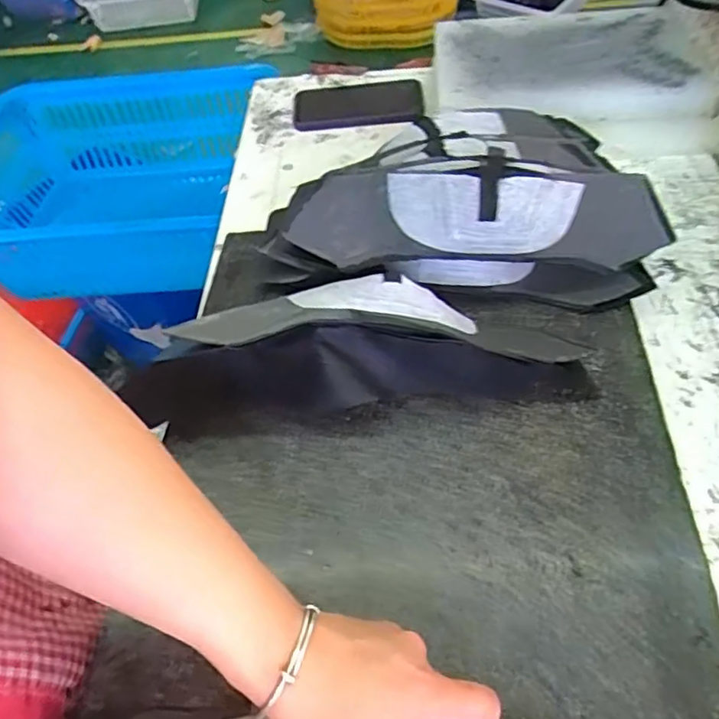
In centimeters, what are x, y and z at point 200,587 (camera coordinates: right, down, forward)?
(-7.6, 10.8, 28.1)

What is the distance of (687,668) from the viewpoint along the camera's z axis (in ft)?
1.139

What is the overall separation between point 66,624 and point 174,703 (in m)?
0.093

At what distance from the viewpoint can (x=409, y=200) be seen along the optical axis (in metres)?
0.450

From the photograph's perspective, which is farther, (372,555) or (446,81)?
(446,81)

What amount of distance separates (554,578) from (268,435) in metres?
0.229

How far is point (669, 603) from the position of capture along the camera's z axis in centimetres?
36.7

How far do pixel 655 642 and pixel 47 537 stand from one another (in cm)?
34.3

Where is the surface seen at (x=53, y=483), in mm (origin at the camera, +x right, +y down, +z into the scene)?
(-135, 54, 261)

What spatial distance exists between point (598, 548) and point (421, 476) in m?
0.126

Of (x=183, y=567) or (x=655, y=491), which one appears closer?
(x=183, y=567)

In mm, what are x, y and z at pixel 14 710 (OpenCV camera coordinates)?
(-187, 191, 321)

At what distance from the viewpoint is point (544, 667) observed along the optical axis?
35.7 centimetres

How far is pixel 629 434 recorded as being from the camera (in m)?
0.433

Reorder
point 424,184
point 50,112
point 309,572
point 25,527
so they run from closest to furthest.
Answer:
point 25,527 → point 309,572 → point 424,184 → point 50,112

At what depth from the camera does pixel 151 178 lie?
1.107 metres

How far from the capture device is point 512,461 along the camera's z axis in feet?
1.415

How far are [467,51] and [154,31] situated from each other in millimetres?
2232

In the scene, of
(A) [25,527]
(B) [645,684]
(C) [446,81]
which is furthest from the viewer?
(C) [446,81]

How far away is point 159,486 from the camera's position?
0.289 metres

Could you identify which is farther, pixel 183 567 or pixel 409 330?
pixel 409 330

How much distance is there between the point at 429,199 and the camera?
44.5cm

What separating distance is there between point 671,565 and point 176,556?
0.305 metres
